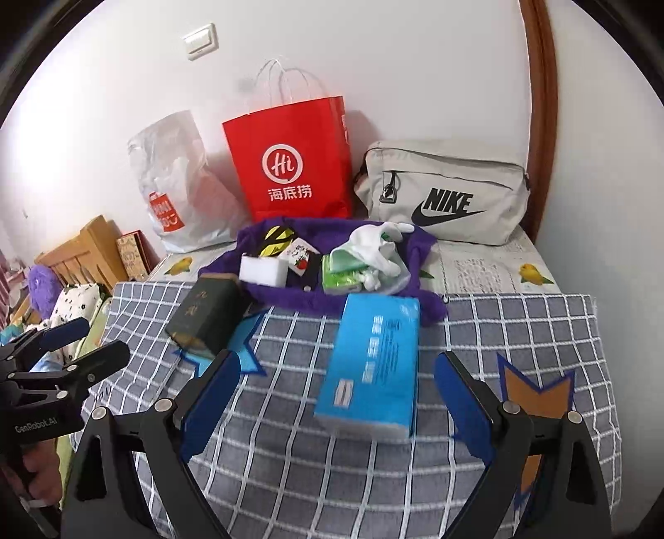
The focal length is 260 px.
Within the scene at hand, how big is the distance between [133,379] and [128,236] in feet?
2.32

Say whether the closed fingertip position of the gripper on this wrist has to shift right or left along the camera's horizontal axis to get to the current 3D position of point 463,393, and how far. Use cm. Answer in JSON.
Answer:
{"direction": "right", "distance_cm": 4.6}

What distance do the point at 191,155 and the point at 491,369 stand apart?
62.6cm

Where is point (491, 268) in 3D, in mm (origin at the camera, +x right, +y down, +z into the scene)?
(270, -25, 388)

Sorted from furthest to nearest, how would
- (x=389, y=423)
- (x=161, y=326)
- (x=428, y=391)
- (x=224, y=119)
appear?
(x=224, y=119) > (x=161, y=326) > (x=428, y=391) > (x=389, y=423)

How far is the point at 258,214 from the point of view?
0.55 meters

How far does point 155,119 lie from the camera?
47.6 cm

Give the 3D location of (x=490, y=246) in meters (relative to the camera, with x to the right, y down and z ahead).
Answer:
(0.305, -0.072, 0.442)

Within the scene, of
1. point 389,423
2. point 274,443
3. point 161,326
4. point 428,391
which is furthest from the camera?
point 161,326

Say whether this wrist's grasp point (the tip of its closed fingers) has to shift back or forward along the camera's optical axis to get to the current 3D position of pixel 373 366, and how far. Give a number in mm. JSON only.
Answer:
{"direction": "forward", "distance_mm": 102}

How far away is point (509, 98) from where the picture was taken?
0.38 metres

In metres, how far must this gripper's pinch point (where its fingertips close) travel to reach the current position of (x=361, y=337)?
0.14

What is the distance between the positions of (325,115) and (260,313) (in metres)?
0.36

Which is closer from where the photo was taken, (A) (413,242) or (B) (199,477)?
(B) (199,477)

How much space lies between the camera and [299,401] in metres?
0.27

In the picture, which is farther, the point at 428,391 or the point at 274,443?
the point at 428,391

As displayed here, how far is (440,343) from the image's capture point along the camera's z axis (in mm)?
299

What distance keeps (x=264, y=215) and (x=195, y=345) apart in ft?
1.13

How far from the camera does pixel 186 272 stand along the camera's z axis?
0.50 metres

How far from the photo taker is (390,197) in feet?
1.50

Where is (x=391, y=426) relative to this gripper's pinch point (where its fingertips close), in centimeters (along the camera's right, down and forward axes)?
(4.5, 8.7, 6.3)

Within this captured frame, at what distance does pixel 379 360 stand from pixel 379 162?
380 millimetres

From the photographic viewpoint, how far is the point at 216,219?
51.0 centimetres

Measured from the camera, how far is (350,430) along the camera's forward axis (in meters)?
0.22

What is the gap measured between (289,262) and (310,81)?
1.351ft

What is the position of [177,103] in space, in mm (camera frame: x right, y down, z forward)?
(-426, -475, 454)
